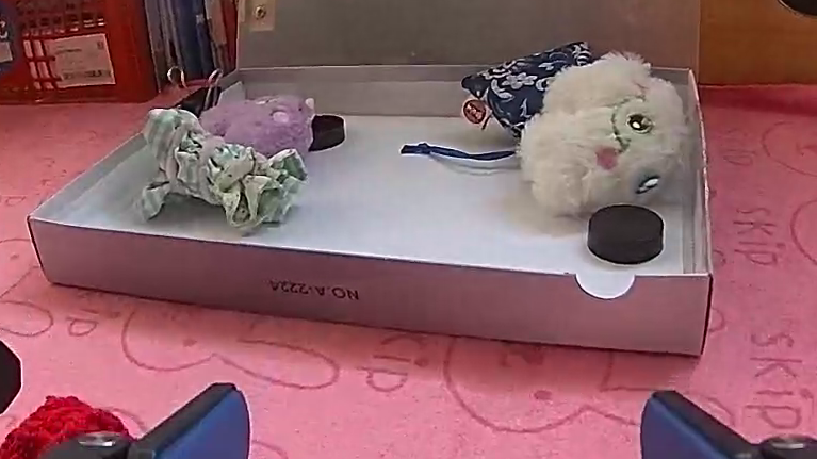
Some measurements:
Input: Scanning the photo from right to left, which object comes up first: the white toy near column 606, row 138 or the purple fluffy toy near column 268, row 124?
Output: the white toy
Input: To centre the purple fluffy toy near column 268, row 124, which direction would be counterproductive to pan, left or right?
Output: right
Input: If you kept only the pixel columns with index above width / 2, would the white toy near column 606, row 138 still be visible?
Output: yes
